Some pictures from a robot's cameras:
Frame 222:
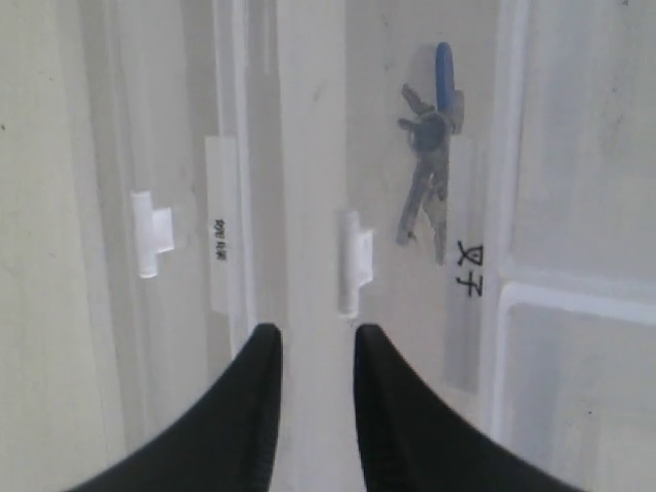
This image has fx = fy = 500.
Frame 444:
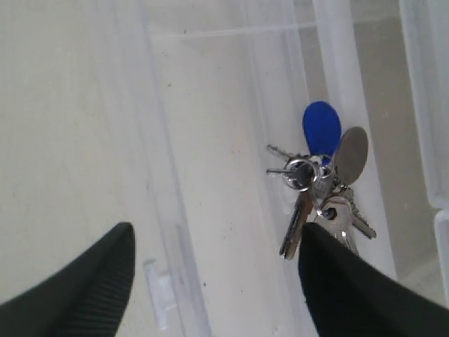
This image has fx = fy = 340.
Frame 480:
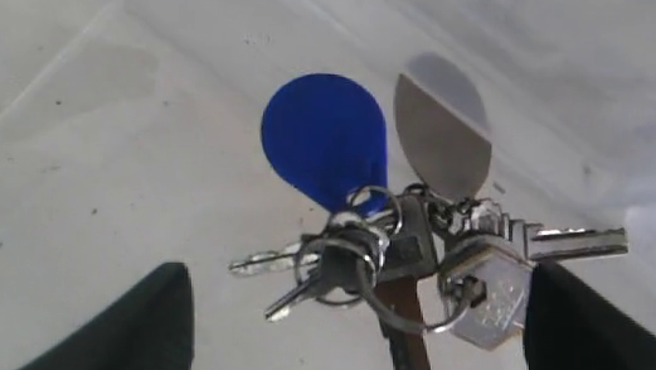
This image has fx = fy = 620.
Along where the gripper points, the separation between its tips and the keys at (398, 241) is 3.6 centimeters.
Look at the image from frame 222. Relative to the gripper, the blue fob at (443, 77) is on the right.
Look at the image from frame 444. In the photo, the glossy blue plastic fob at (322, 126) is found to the right of the gripper.
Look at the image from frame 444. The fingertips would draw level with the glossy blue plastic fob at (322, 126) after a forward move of 10.7 centimeters.
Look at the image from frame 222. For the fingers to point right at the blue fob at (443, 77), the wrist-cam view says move up.
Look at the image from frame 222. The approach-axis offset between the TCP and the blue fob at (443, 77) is 4.7 centimeters.
